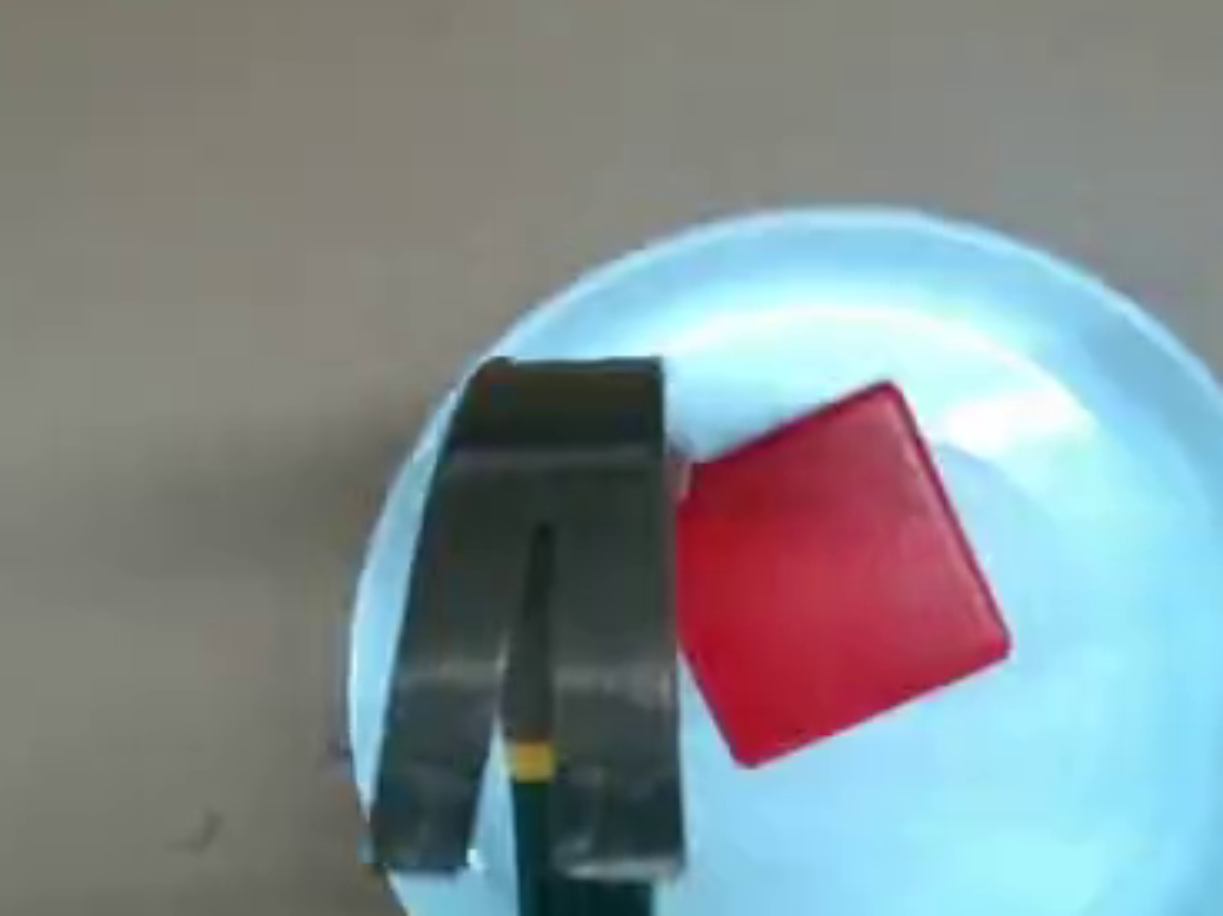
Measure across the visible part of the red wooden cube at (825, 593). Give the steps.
Physical size ≈ 4.9 cm
Opposite edges: (757, 438), (879, 715)
Size in the image = √((879 − 757)² + (715 − 438)²) = 303 px
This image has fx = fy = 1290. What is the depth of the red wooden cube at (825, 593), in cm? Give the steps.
Depth = focal length × physical size / size in the image = 1290 × 4.9 / 303 = 20.9 cm
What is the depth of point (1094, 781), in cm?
25.9
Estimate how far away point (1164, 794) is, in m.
0.257
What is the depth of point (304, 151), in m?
0.254
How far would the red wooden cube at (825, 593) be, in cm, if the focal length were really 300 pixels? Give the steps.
Depth = focal length × physical size / size in the image = 300 × 4.9 / 303 = 4.9 cm
